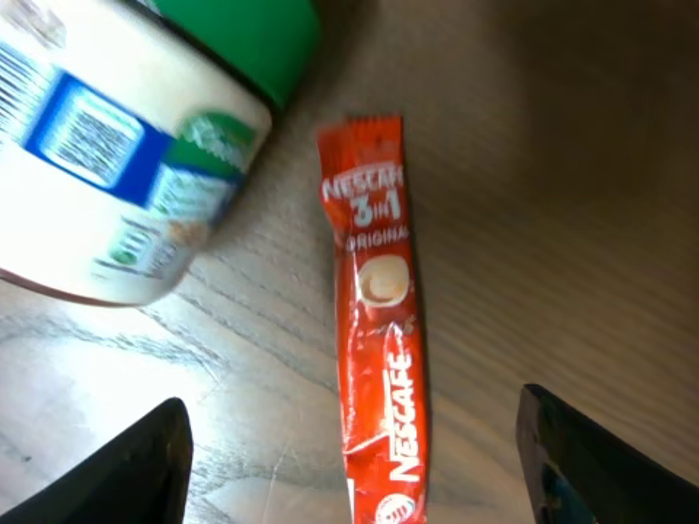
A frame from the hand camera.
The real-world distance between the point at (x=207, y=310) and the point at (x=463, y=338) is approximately 9 cm.
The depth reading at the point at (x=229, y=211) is 16 cm.
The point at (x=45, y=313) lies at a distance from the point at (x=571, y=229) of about 18 cm.
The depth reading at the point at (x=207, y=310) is 16 cm.
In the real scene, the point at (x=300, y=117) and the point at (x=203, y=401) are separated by 10 cm, point to point.
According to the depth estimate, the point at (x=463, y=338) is 17 cm from the camera.
